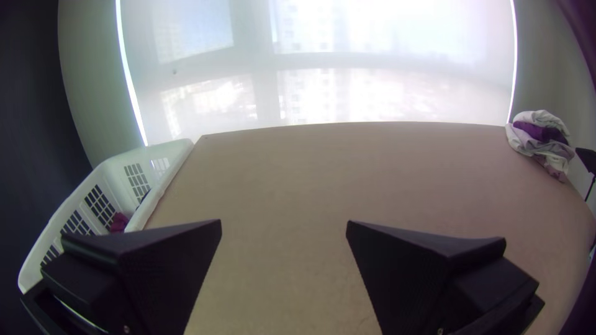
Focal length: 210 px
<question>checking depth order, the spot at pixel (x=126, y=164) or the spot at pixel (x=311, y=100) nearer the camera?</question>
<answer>spot at pixel (x=126, y=164)</answer>
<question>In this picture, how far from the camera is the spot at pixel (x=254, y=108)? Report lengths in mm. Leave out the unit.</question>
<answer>755</answer>
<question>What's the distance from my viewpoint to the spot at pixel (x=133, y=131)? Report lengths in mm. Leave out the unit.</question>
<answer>801</answer>
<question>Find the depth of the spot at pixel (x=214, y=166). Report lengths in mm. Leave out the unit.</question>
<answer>422</answer>
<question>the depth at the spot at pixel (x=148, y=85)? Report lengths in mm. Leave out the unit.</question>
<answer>693</answer>
